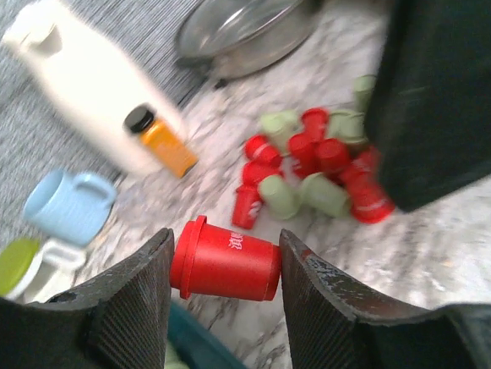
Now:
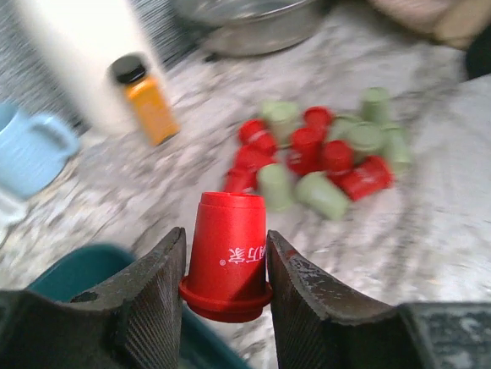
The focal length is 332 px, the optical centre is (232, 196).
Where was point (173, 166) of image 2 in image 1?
[196, 193]
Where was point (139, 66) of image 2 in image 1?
[147, 114]
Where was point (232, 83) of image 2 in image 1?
[240, 103]
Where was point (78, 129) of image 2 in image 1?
[120, 177]
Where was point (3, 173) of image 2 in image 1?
[62, 228]
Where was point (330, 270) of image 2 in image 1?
[342, 268]
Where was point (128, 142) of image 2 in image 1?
[157, 180]
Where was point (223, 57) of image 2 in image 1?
[230, 80]
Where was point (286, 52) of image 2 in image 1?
[286, 60]
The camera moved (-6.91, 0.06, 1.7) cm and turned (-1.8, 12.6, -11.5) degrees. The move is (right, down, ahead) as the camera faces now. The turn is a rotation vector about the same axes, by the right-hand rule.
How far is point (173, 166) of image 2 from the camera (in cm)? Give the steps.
Same point in image 1: (196, 193)
Lens distortion: small
Without the rotation = (196, 193) rotated by (1.8, -12.6, 11.5) degrees = (122, 167)
Shift in x = 122 - 173 = -51 px
Pixels from centre = 122 - 232 = -110 px
Depth = (focal length * move right - pixels from centre * move ahead) / shift = (332 * (-6.91) - (-110) * 1.7) / (-51) = (-2294.12 - (-187)) / (-51) = -2107.12 / (-51) = 41.3 cm
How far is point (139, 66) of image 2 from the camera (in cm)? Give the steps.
Same point in image 1: (147, 114)
Lens distortion: small
Without the rotation = (147, 114) rotated by (1.8, -12.6, 11.5) degrees = (84, 71)
Shift in x = 84 - 139 = -55 px
Pixels from centre = 84 - 232 = -148 px
Depth = (focal length * move right - pixels from centre * move ahead) / shift = (332 * (-6.91) - (-148) * 1.7) / (-55) = (-2294.12 - (-251.6)) / (-55) = -2042.52 / (-55) = 37.1 cm
